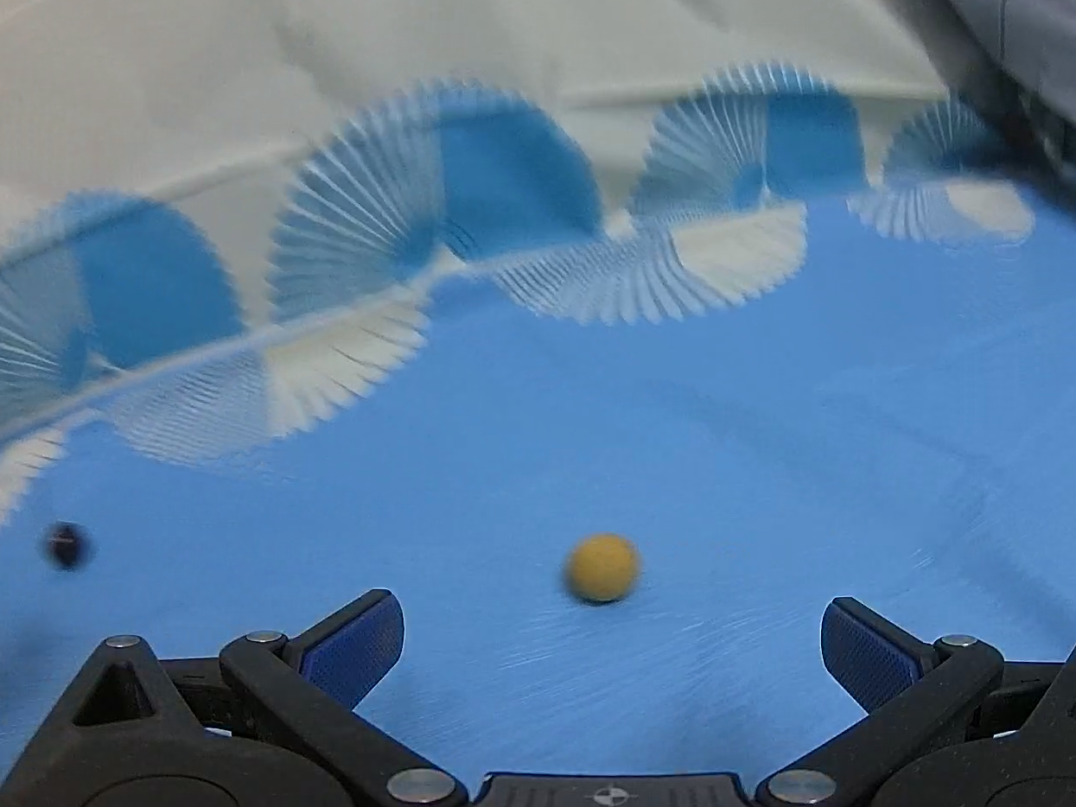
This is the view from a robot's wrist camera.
Q1. Determine whether the small tan round fruit @ x=604, y=568 is narrower than 1 cm.
A1. No

Q2. What is the distance between the camera and the cherry @ x=66, y=547? A rough figure will do.
A2. Approximately 26 cm

